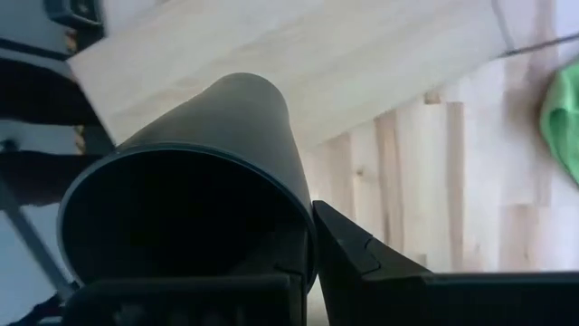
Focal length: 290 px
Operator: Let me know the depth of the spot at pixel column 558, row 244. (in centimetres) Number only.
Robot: 35.8
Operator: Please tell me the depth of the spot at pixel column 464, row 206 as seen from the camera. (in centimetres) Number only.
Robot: 35.5
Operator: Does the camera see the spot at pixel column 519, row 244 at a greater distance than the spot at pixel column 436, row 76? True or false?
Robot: True.
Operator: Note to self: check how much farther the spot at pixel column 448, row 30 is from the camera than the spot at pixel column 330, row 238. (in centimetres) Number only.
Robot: 20.2
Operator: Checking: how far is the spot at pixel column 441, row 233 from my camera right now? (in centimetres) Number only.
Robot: 36.2
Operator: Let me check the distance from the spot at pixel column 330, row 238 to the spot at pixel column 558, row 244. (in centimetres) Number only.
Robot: 43.1
